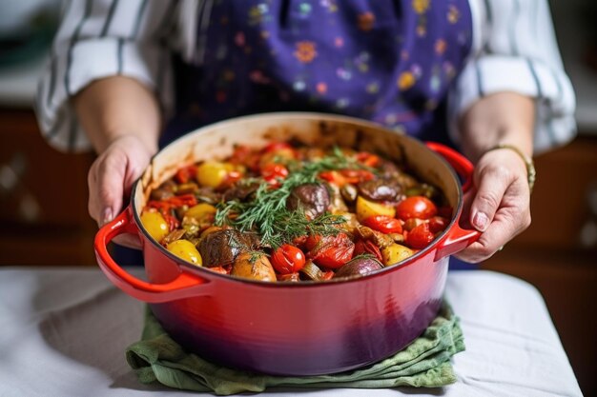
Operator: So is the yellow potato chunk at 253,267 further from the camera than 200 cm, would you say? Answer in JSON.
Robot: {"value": false}
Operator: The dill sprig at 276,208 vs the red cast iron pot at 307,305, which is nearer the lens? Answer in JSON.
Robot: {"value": "red cast iron pot"}
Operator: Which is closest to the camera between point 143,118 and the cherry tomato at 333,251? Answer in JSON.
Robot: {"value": "cherry tomato at 333,251"}
